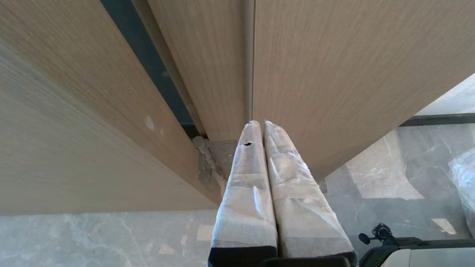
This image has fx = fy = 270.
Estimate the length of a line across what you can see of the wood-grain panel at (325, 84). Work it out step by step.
Actual span ≈ 17.4 cm
Edge pixels: (254, 84), (456, 84)
Apparent span = 456 - 254 = 202 px
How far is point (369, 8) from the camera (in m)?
0.151
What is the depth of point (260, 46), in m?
0.180
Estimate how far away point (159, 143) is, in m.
0.240
